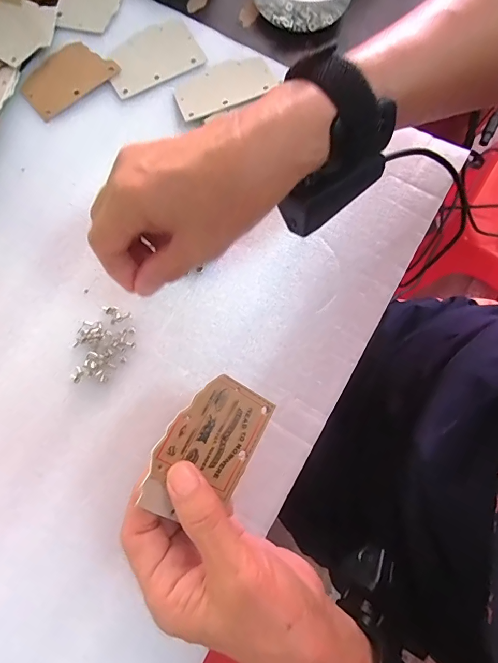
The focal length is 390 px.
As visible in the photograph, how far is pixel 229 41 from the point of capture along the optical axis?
0.351 meters

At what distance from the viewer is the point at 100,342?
292 millimetres

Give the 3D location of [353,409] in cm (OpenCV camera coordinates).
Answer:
(9.9, 7.4, 36.8)

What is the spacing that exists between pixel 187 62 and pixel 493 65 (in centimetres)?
24.9

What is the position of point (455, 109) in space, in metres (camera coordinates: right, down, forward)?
(0.128, -0.138, 0.241)

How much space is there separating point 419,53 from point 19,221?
0.299 metres

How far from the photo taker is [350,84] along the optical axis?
183mm

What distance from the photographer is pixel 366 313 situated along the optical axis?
30.5 cm

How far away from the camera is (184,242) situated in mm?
212

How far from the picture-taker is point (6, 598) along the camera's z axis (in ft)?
0.827

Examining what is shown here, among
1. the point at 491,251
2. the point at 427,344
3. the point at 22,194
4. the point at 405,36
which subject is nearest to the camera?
the point at 405,36

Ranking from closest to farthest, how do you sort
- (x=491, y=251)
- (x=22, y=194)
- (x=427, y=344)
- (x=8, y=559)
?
(x=8, y=559), (x=22, y=194), (x=427, y=344), (x=491, y=251)

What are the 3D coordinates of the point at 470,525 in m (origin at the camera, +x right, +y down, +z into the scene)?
(0.133, 0.117, 0.235)

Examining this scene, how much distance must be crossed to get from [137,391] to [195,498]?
0.110 meters

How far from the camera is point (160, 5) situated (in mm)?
358

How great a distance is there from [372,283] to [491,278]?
1.537 feet

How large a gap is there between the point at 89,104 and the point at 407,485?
1.341 feet

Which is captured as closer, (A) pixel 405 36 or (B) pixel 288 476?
(A) pixel 405 36

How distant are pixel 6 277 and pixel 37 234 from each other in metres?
0.042

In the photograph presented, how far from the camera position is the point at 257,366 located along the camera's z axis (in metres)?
0.292

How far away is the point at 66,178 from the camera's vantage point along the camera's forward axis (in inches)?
12.67

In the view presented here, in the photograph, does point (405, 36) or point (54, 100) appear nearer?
point (405, 36)
